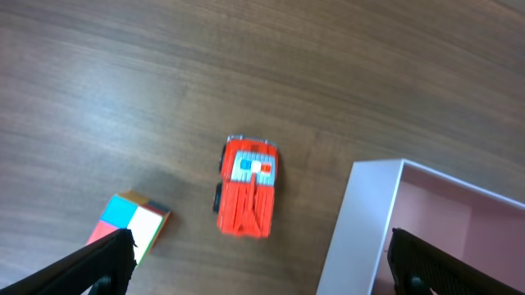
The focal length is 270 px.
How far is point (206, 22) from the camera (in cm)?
32.1
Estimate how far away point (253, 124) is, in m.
0.319
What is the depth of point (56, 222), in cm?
27.1
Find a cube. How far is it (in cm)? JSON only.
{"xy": [134, 213], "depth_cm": 24.0}
